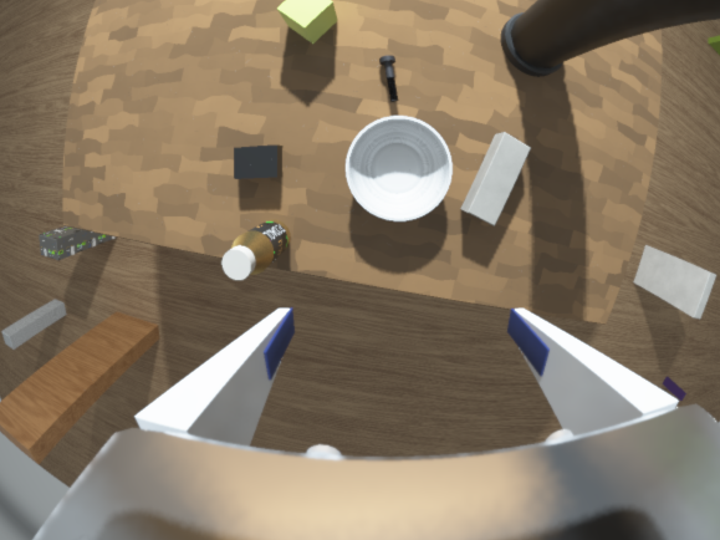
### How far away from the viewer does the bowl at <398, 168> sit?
14.5 in

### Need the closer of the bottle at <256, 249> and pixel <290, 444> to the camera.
The bottle at <256, 249>

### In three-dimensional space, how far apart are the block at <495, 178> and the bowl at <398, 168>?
4.5 in

